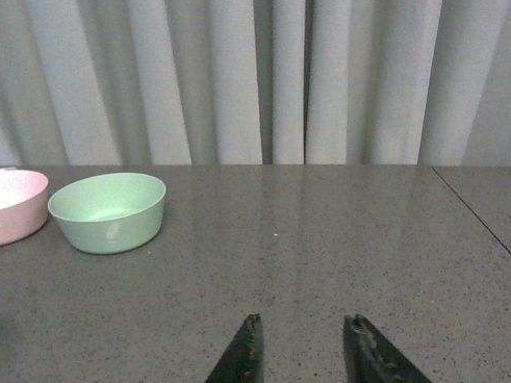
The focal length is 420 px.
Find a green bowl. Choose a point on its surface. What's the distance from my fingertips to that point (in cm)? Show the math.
Where the fingertips would meet: pixel (288, 323), depth ≈ 10.0 cm
Green bowl: pixel (117, 225), depth ≈ 38.5 cm
Forward = object depth − fingertip depth = 38.5 − 10.0 = 28.5 cm
Right of the fingertips ≈ -13.7 cm
Down from the fingertips ≈ -2.8 cm
Straight-line distance = √(forward² + right² + down²) = √(28.5² + (-13.7)² + (-2.8)²) = 31.7 cm
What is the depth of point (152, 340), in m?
0.310
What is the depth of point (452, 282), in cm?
36.7
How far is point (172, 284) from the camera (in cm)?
36.9
